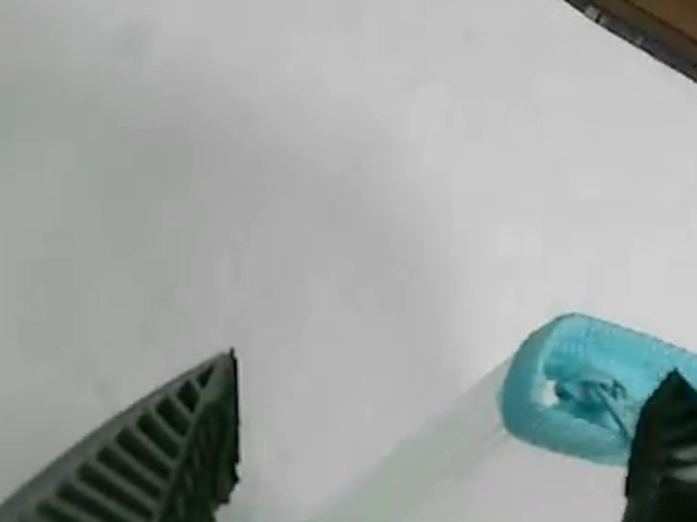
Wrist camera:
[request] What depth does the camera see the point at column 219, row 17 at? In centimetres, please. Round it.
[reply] 34 cm
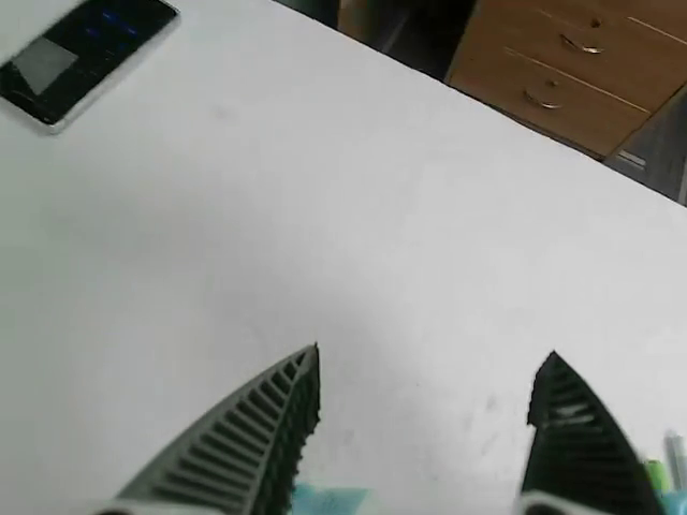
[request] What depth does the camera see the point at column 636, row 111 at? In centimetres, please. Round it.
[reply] 107 cm
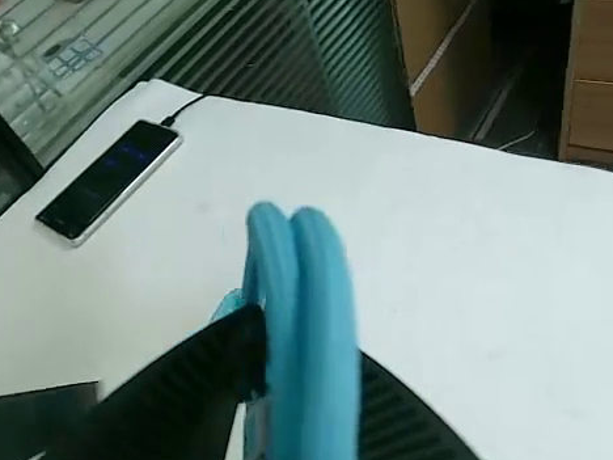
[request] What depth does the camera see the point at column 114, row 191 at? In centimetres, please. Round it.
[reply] 61 cm
